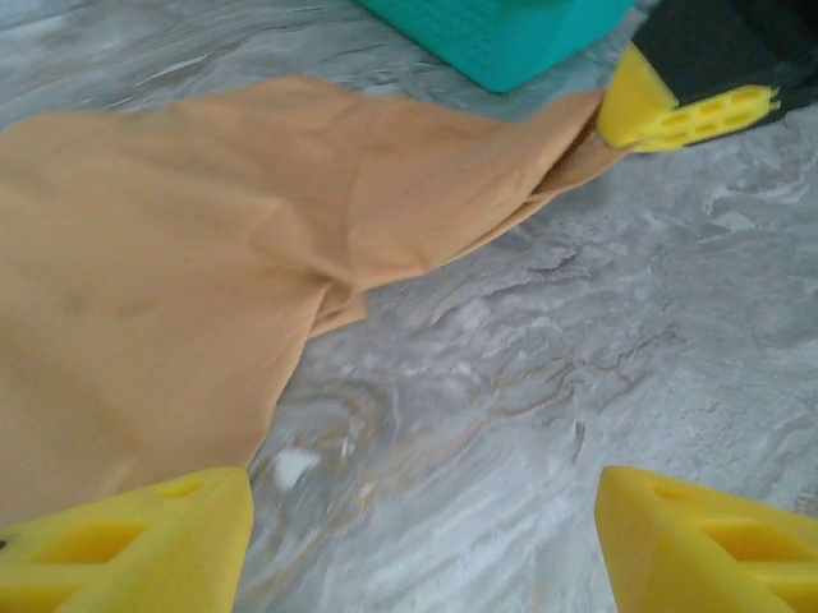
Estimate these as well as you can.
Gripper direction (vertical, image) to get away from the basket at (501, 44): down.
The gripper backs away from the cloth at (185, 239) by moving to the right.
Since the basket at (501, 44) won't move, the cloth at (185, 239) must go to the right in the image to meet it.
